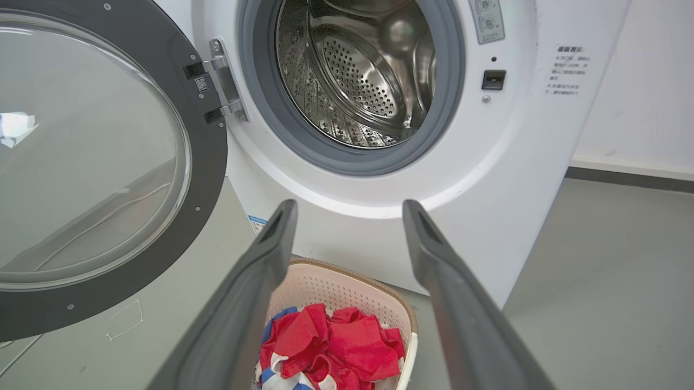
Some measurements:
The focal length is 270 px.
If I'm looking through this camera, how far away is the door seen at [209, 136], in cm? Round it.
47 cm
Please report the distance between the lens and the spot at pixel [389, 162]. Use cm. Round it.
43 cm
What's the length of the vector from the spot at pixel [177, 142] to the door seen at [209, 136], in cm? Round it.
5 cm
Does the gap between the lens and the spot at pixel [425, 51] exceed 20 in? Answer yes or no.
yes
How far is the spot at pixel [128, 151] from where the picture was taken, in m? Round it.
0.39 m
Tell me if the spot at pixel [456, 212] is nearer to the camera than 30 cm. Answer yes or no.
no
